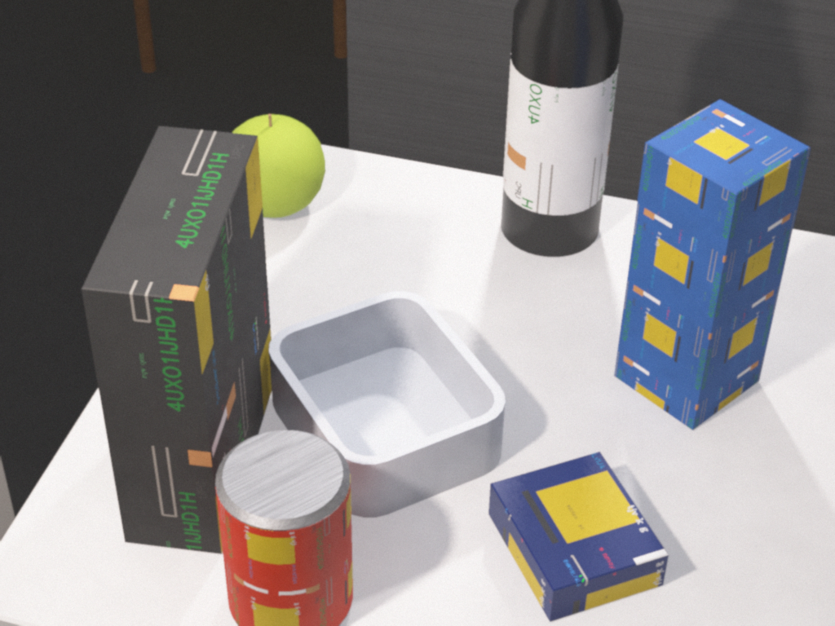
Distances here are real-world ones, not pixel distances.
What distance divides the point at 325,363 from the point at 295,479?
223 mm

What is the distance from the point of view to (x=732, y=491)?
3.248 ft

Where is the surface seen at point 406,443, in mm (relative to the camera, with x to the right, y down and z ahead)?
(-7, 85, 1014)

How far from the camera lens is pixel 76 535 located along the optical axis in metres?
0.956

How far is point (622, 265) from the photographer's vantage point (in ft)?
3.804

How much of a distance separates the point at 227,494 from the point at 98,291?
129 millimetres

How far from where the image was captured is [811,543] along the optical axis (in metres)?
0.959

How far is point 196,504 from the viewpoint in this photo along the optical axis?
918mm

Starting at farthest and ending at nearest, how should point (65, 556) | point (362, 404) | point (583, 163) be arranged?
1. point (583, 163)
2. point (362, 404)
3. point (65, 556)

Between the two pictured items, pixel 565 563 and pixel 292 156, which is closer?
pixel 565 563

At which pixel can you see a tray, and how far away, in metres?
(390, 398), 1.045 metres

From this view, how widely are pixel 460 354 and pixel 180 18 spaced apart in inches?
91.26

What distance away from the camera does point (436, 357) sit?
3.453 feet

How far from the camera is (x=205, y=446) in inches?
34.76

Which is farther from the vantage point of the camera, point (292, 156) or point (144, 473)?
point (292, 156)

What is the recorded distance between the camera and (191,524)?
3.053 ft

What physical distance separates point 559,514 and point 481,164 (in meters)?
0.694

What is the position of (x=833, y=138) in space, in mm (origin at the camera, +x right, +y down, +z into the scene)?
(387, -163, 1439)
